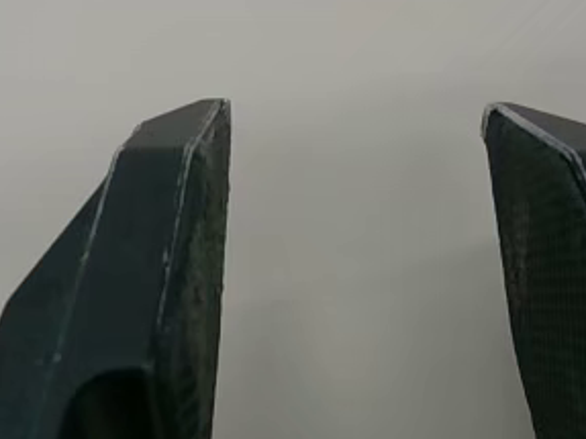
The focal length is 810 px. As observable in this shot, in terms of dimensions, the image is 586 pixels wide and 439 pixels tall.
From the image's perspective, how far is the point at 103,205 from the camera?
7.0 centimetres

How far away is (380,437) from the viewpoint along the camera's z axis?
0.09 m

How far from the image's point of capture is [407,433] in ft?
0.28

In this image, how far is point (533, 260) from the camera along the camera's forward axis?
0.08 metres

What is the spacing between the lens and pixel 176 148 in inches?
2.99

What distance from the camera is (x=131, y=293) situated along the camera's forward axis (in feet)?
0.21
